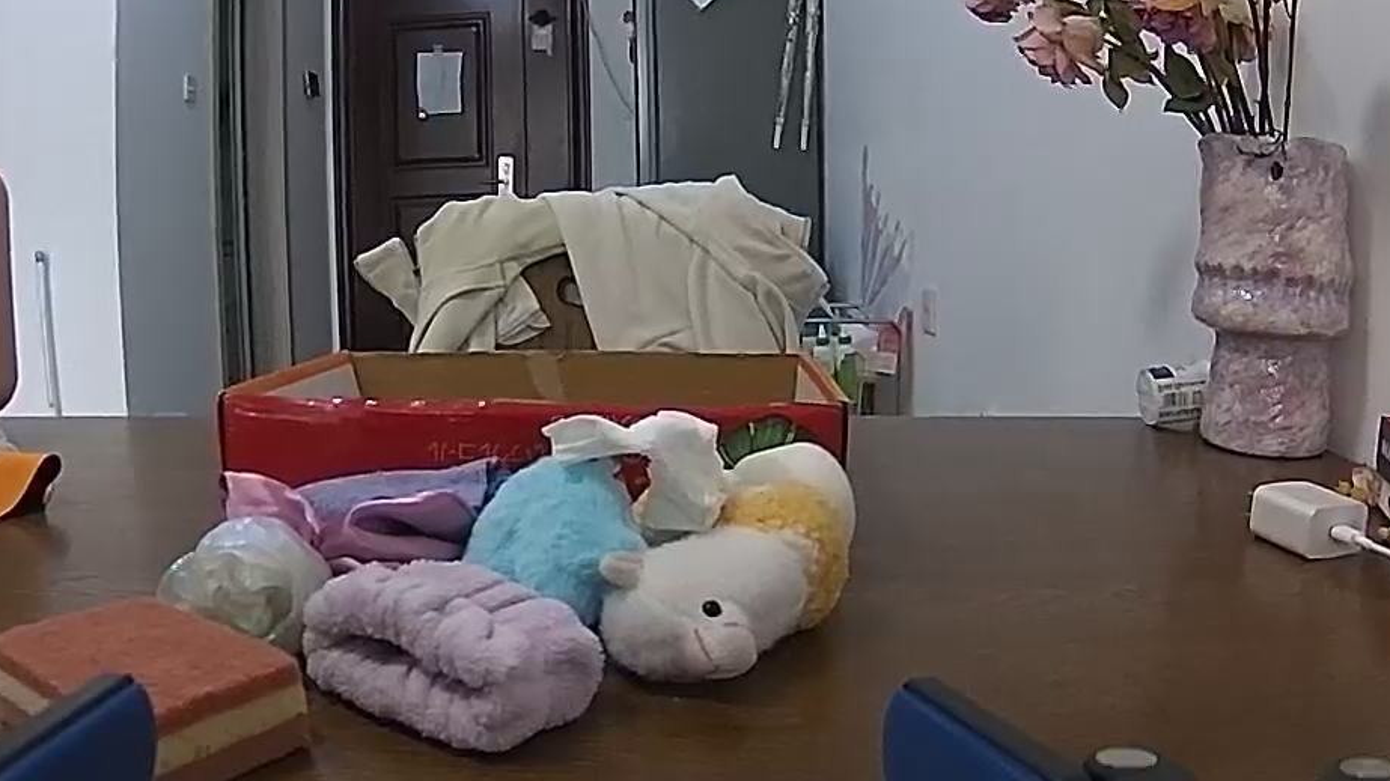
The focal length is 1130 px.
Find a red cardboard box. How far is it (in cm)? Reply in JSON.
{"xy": [339, 413], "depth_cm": 57.2}
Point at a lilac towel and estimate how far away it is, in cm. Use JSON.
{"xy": [448, 650], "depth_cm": 34.8}
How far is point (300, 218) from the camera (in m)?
4.691
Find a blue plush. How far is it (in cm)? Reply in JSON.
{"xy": [548, 528], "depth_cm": 42.1}
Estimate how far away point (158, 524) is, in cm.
61.9
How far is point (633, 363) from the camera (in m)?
0.775
